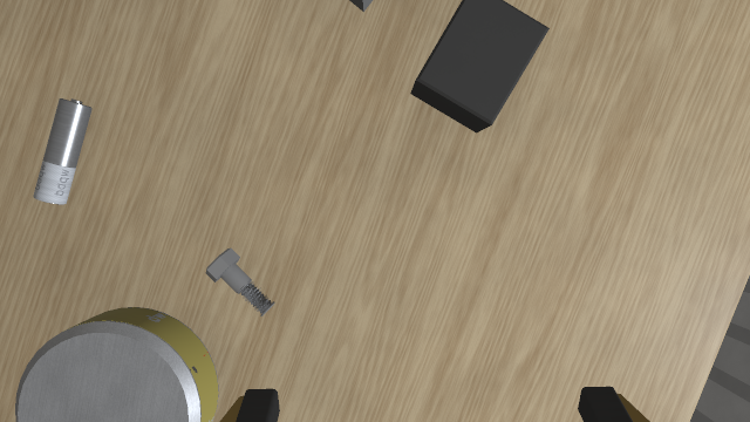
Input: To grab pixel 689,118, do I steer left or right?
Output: Pixel 689,118? right.
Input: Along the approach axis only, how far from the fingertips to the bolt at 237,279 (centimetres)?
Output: 12.4 centimetres along the approach axis.
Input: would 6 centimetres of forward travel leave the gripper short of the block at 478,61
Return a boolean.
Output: true
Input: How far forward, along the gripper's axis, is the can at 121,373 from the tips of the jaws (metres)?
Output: Estimated 0.089 metres.
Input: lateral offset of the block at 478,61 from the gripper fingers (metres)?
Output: Something like 0.031 metres right.
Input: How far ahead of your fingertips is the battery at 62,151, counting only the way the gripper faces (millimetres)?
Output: 145 millimetres ahead.
